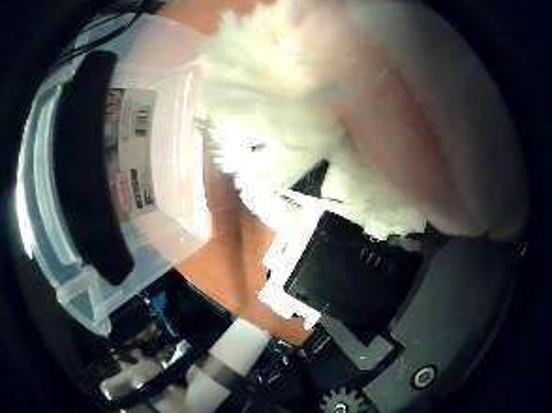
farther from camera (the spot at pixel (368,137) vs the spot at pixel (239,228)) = The spot at pixel (239,228)
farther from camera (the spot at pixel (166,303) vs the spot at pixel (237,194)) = The spot at pixel (166,303)
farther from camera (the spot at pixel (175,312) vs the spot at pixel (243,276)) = The spot at pixel (175,312)
